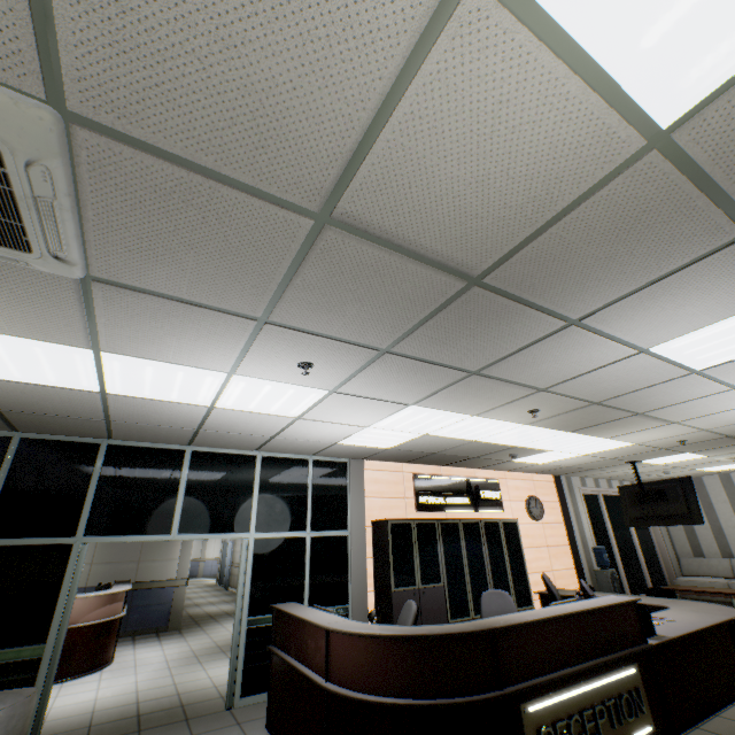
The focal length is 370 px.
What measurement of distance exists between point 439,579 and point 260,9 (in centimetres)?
719

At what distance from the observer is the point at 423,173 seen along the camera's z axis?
1.55 meters

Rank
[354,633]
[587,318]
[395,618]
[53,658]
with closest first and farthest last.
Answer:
[587,318]
[354,633]
[53,658]
[395,618]

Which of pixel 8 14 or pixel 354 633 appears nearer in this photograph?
pixel 8 14

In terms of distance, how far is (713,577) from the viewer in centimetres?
1027

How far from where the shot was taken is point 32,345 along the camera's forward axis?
2727 millimetres

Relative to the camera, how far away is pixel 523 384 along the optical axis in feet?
12.5

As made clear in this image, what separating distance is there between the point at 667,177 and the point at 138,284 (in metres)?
2.72

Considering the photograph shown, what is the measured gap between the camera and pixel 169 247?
1.88 m

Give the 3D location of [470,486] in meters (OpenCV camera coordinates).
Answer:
(2.25, 2.60, 8.03)

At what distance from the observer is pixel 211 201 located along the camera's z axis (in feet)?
5.39

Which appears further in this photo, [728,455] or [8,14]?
[728,455]

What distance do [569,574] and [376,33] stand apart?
10.7 m

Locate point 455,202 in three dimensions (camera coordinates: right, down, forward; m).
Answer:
(0.40, -0.76, 1.69)

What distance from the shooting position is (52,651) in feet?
13.6

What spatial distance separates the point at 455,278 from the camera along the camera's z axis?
2.19 m

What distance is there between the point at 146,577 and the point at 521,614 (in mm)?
9758

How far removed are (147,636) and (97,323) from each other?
31.8 feet

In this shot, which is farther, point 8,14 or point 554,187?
point 554,187

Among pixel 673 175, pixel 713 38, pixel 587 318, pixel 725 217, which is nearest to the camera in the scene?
pixel 713 38

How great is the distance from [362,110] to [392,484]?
6709 mm

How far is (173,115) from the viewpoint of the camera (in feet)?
4.29

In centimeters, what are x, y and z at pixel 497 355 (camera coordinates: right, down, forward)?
(112, -10, 315)
